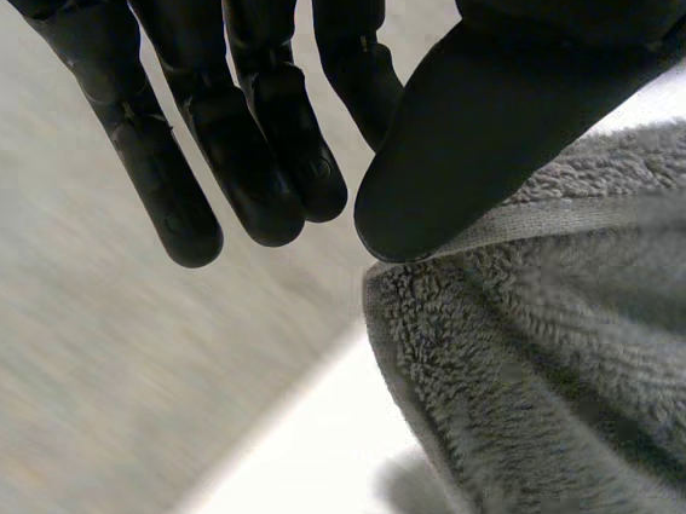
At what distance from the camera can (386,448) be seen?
42.8 centimetres

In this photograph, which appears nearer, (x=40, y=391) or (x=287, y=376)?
(x=40, y=391)

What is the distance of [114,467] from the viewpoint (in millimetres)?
490

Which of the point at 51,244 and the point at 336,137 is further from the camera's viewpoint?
the point at 336,137

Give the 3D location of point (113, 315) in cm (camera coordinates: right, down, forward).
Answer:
(-24.5, 6.2, 49.8)

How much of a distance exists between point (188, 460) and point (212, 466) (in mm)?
29

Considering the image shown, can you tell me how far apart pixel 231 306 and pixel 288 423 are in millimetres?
151

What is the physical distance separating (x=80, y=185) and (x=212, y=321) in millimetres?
205

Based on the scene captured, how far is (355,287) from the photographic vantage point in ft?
2.117

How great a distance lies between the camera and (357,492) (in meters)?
0.403

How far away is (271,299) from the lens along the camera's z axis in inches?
23.10

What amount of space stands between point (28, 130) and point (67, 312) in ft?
0.629

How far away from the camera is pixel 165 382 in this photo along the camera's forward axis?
0.520 m

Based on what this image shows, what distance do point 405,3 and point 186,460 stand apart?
699mm

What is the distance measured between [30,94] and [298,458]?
1.524ft

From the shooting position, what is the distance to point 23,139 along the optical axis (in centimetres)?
46.9

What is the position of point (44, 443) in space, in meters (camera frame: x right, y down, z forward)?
(-0.297, 0.185, 0.461)

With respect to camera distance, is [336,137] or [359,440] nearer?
[359,440]

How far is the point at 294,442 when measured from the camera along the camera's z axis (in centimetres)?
51.1

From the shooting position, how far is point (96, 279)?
49.3 centimetres

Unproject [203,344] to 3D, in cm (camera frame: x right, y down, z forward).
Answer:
(-16.0, 10.0, 54.3)
